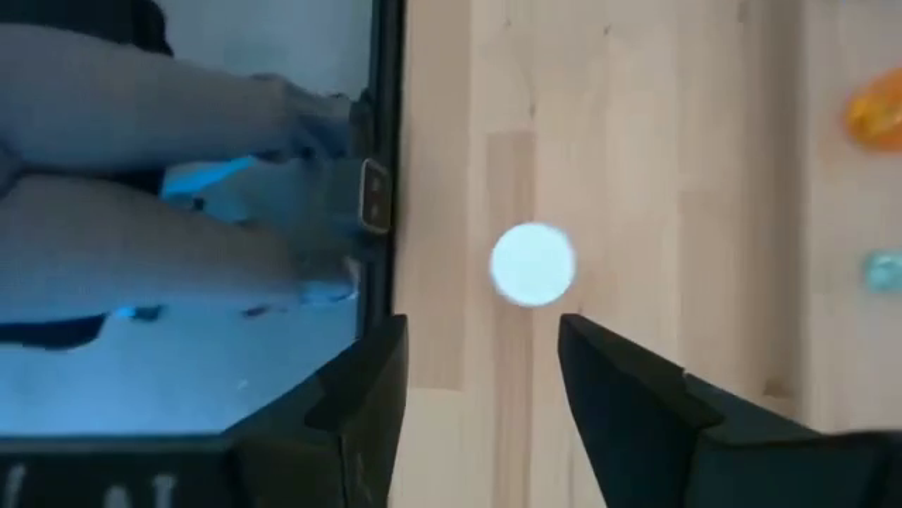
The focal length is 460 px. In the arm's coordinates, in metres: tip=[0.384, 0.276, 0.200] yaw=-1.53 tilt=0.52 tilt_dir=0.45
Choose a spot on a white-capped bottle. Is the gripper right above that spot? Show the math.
White-capped bottle: at (533, 264)
Spot straight below the gripper: (532, 314)
Error right in the image ≈ 0.004 m
Error up in the image ≈ 0.028 m
Image right, in the arm's axes = (cos(yaw), sin(yaw)) = (cos(-1.53), sin(-1.53)) = (0.041, -0.999)
Image up, in the arm's axes = (-sin(yaw), cos(yaw)) = (0.999, 0.041)
Move = error right × image right + error up × image up = 0.004 × (0.041, -0.999) + 0.028 × (0.999, 0.041) = (0.028, -0.003) m
Goal = tip + move = (0.384, 0.276) + (0.028, -0.003) = (0.412, 0.273) m
Distance to move = √(0.028² + (-0.003)²) = 0.028 m
Lined up (within 0.02 m)? 0.028 ≥ 0.02, so no
